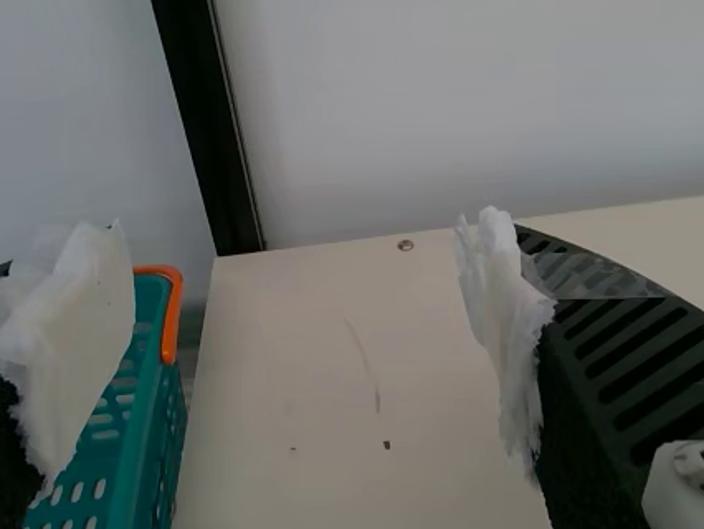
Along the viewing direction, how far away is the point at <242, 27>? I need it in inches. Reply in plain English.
The range from the camera to the point at <242, 27> is 20.2 inches.

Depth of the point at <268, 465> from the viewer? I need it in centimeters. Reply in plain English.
From the viewpoint of this photo, the point at <268, 465> is 40.1 centimeters away.

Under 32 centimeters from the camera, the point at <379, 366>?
no

